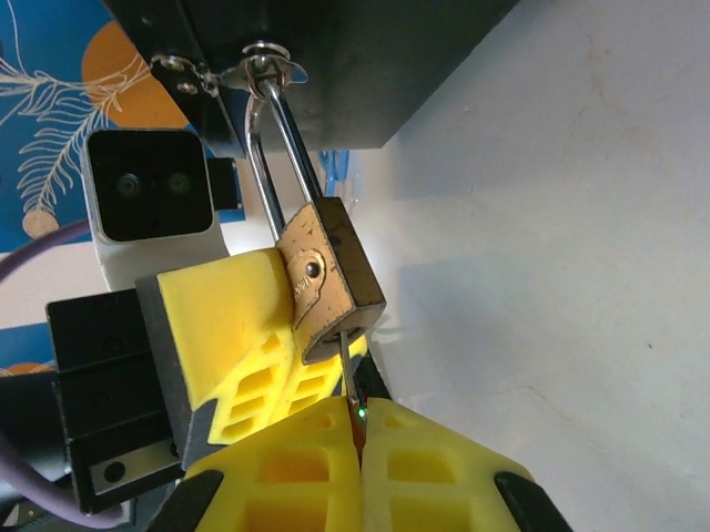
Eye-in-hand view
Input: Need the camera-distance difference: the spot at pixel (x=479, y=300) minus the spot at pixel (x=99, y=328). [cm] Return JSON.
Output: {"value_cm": 2.2}
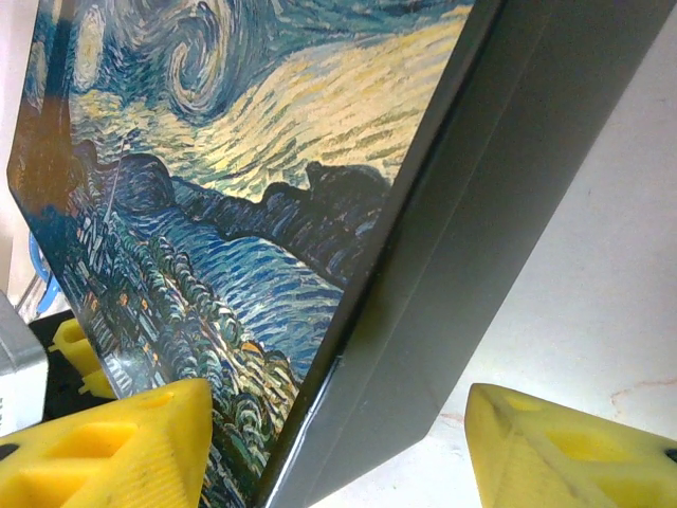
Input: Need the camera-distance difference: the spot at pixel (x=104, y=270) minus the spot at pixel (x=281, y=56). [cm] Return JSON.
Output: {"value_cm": 5.1}
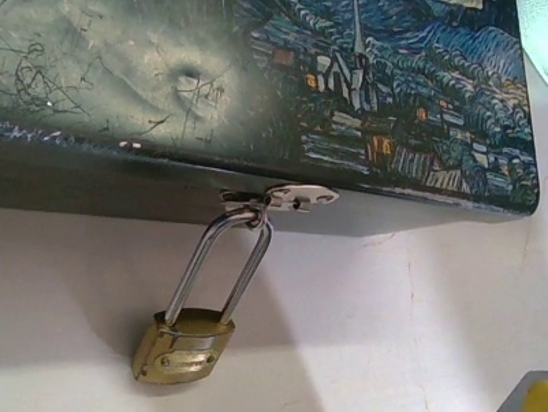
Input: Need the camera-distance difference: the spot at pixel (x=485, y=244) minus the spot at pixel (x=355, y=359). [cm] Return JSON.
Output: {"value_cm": 9.2}
